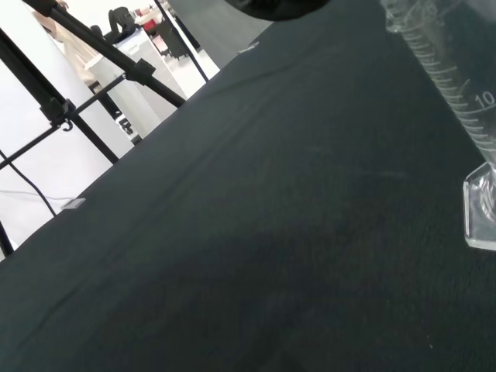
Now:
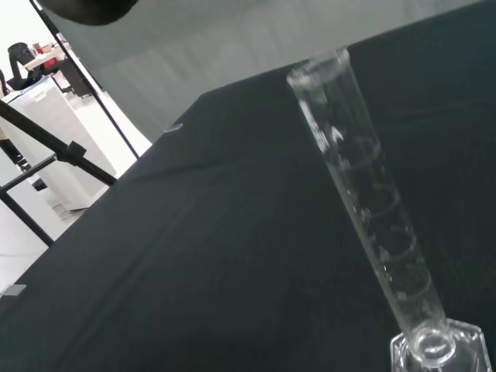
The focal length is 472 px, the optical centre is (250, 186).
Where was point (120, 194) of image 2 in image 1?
[188, 111]
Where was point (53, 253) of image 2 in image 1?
[116, 168]
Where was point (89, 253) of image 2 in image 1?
[148, 165]
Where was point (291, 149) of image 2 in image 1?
[379, 40]
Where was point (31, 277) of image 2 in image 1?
[92, 190]
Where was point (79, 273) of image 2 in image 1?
[136, 183]
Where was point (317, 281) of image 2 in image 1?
[402, 166]
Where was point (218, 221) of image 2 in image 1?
[284, 121]
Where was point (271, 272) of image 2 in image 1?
[341, 162]
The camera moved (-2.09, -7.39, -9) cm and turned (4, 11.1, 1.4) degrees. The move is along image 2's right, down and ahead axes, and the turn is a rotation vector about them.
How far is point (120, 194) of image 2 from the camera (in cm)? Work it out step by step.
Same point in image 1: (188, 111)
Lens distortion: small
Without the rotation = (188, 111) rotated by (-4, -11.1, -1.4) degrees = (91, 145)
Disparity in y = 145 - 194 = -49 px
Pixels from centre = 145 - 186 = -41 px
Depth = (focal length * move down - pixels from centre * move ahead) / disparity = (472 * (-7.39) - (-41) * (-9)) / (-49) = (-3488.08 - 369) / (-49) = -3857.08 / (-49) = 78.7 cm
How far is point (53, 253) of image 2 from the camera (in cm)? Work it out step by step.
Same point in image 1: (116, 168)
Lens distortion: small
Without the rotation = (116, 168) rotated by (-4, -11.1, -1.4) degrees = (10, 206)
Disparity in y = 206 - 253 = -47 px
Pixels from centre = 206 - 186 = 20 px
Depth = (focal length * move down - pixels from centre * move ahead) / disparity = (472 * (-7.39) - 20 * (-9)) / (-47) = (-3488.08 - (-180)) / (-47) = -3308.08 / (-47) = 70.4 cm
